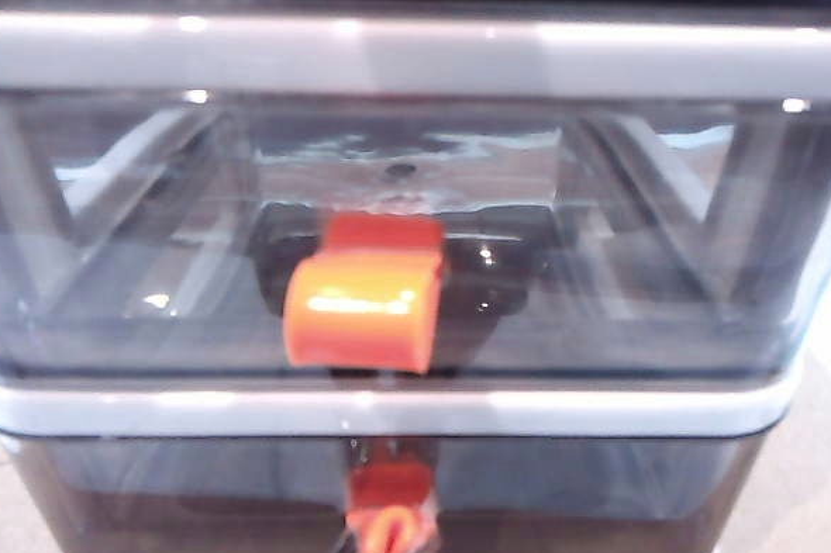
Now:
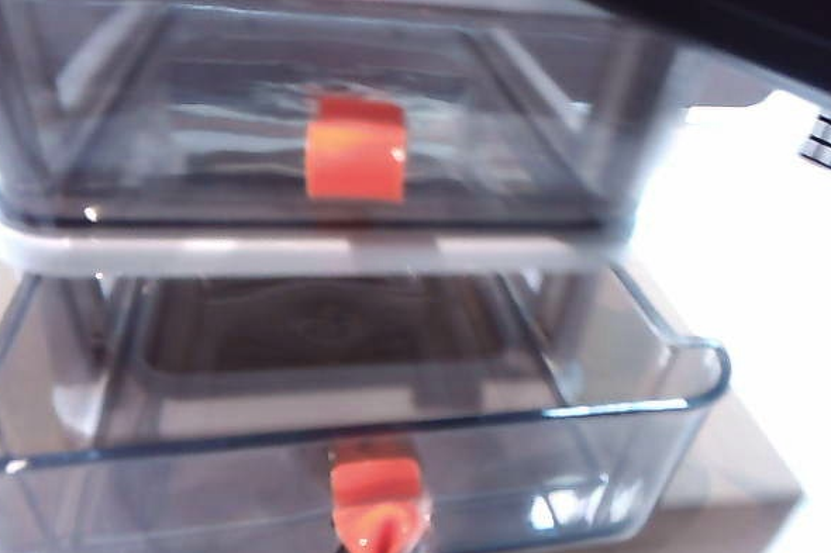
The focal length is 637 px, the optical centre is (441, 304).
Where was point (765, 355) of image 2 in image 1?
out of view
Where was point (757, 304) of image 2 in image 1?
out of view
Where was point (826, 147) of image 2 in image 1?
out of view
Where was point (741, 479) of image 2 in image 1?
out of view
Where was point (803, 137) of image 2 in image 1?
out of view
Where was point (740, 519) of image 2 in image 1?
out of view
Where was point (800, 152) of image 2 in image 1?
out of view
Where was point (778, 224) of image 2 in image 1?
out of view
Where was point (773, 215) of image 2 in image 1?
out of view
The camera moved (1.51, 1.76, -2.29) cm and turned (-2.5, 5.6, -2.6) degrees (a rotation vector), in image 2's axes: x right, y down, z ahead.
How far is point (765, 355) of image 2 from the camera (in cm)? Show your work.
Match in image 1: out of view, so can't triangulate
Estimated depth ~ 36.2 cm
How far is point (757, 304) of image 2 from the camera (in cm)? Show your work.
Match in image 1: out of view, so can't triangulate
Estimated depth ~ 40.5 cm
